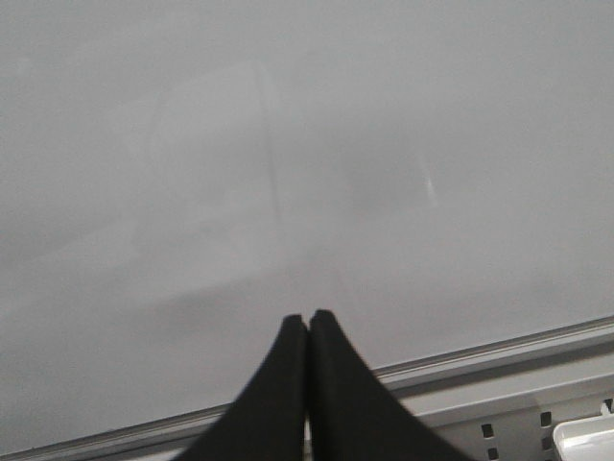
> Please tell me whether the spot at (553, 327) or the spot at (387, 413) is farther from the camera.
spot at (553, 327)
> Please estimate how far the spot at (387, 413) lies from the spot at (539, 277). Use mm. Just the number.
224
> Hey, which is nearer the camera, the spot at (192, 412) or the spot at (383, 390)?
spot at (383, 390)
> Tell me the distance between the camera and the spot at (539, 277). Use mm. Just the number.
264
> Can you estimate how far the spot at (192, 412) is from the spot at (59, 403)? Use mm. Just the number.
80
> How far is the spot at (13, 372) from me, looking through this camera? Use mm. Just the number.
271
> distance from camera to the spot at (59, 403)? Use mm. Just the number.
286
